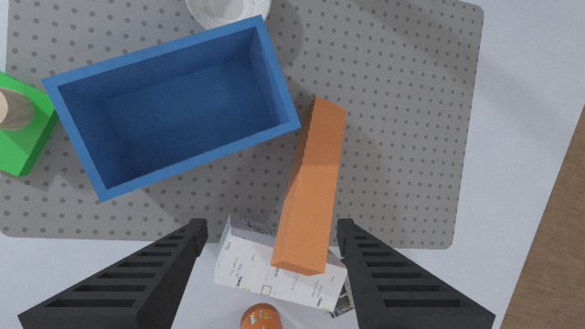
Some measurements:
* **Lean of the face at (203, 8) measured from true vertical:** 45 degrees
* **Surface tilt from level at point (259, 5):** 45 degrees
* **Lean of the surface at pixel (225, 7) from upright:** 90 degrees
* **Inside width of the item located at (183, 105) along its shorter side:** 9.6 centimetres
